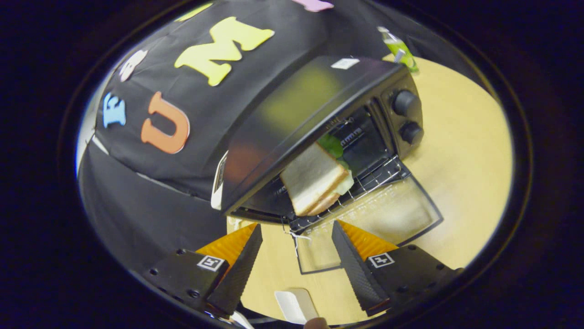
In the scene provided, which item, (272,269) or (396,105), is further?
(272,269)

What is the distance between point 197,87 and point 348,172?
638mm

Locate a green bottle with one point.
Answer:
(399, 48)

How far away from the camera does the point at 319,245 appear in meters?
0.274

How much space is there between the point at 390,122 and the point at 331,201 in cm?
16.1

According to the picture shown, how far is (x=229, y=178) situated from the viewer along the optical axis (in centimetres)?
24.2

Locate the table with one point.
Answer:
(461, 151)

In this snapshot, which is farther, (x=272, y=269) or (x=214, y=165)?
(x=214, y=165)

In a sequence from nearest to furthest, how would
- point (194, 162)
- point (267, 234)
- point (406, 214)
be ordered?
point (406, 214), point (267, 234), point (194, 162)

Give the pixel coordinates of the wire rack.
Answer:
(378,176)

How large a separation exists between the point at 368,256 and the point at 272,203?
0.822 feet

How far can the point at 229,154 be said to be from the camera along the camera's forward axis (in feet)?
1.017

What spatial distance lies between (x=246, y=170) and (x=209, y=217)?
78.0cm

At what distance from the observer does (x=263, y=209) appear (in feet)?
0.882

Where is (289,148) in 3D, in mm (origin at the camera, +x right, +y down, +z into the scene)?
(-7, -22, 155)

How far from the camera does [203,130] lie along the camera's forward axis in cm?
52.6

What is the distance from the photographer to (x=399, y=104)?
0.121 m

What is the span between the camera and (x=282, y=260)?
300mm

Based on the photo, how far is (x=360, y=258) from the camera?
7.1 centimetres

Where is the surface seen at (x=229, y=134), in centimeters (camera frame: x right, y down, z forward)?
(-28.6, -15.6, 57.3)

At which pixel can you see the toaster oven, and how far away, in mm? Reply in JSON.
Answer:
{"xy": [319, 132], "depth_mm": 142}
